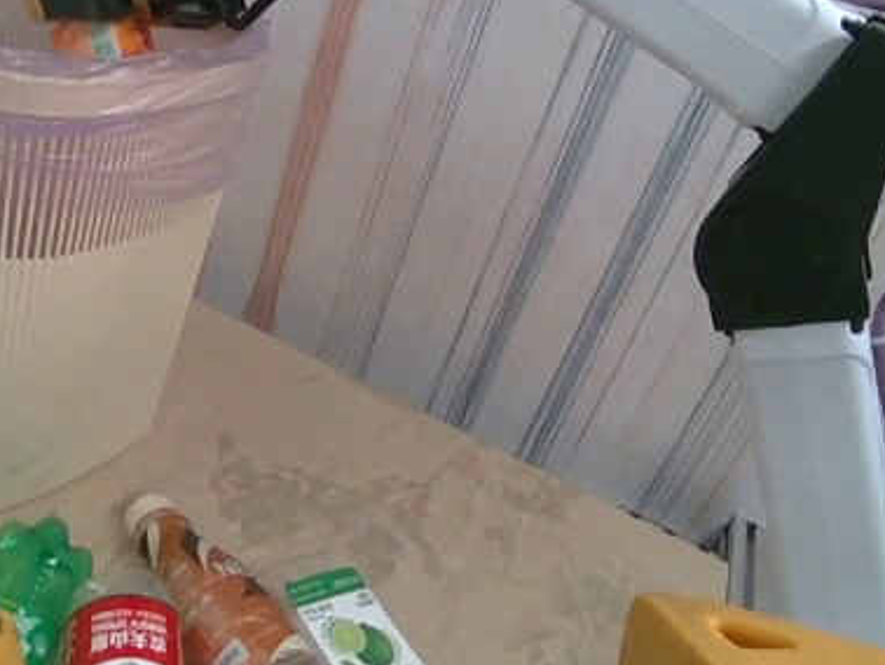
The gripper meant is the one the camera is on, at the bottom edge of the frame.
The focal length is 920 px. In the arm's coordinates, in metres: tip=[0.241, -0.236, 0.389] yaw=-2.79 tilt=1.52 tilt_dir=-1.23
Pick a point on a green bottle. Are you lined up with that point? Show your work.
Green bottle: at (26, 574)
Spot straight below the gripper: below the picture
Gap right in the picture ≈ -0.080 m
Gap up in the picture ≈ 0.286 m
Picture right, in the arm's axes = (cos(yaw), sin(yaw)) = (cos(-2.79), sin(-2.79)) = (-0.939, -0.344)
Picture up, in the arm's axes = (-sin(yaw), cos(yaw)) = (0.344, -0.939)
Move = gap right · picture right + gap up · picture up = -0.080 · (-0.939, -0.344) + 0.286 · (0.344, -0.939) = (0.174, -0.241) m
New position = tip + move = (0.241, -0.236) + (0.174, -0.241) = (0.415, -0.477) m
Distance to move = √(0.174² + (-0.241)²) = 0.297 m
Lined up (within 0.02 m)? 0.297 ≥ 0.02, so no
